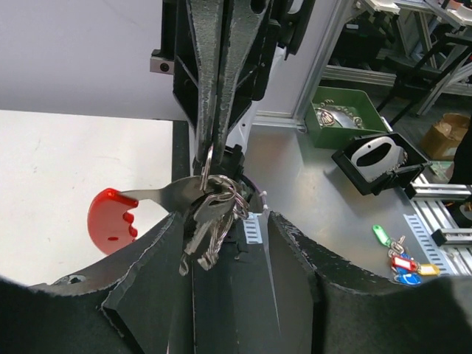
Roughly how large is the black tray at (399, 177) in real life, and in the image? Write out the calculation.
Physical span ≈ 15.3 cm
Edges: (361, 136), (403, 187)
Apparent span = √((403 − 361)² + (187 − 136)²) = 66 px
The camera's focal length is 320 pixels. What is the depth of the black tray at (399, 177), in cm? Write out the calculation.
Distance = focal length × physical span ÷ apparent span = 320 × 15.3 ÷ 66 = 74.2 cm
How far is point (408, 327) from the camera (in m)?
0.040
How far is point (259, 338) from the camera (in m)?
0.470
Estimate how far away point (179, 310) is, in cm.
47.9
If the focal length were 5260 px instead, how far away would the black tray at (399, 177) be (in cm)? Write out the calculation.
Distance = focal length × physical span ÷ apparent span = 5260 × 15.3 ÷ 66 = 1219.4 cm
